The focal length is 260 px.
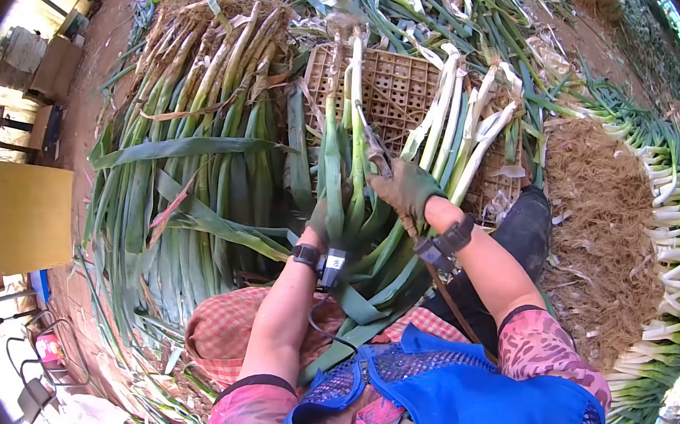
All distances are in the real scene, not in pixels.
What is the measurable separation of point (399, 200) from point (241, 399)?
1.119 ft

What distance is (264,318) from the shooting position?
0.34 metres

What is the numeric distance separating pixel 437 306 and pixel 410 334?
0.14 meters

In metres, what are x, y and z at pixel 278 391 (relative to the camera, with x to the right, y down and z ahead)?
(-0.069, 0.197, 0.228)

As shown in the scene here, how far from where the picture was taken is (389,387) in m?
0.21

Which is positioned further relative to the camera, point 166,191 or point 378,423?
point 166,191

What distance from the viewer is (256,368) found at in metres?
0.28

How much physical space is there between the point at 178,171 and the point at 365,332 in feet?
1.57

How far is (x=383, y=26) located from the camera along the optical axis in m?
0.65

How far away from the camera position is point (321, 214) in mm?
462

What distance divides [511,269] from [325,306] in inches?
13.01

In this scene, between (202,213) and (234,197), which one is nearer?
(202,213)

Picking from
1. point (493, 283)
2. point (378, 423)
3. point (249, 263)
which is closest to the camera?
point (378, 423)

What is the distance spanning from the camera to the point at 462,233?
337mm

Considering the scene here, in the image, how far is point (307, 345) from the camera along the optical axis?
0.40m

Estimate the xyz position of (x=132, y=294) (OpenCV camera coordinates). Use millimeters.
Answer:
(-509, 200, 452)

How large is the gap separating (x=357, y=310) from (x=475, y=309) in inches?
8.27

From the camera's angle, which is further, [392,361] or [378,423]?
[392,361]

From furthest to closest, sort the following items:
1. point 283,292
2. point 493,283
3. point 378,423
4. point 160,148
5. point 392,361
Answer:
point 160,148 → point 283,292 → point 493,283 → point 392,361 → point 378,423

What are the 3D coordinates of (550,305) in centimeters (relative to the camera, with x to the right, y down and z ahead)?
(75.6, 33.7, 65.4)

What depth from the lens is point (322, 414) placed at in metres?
0.18

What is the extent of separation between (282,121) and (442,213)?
43.5 centimetres

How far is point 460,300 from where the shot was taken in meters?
0.39
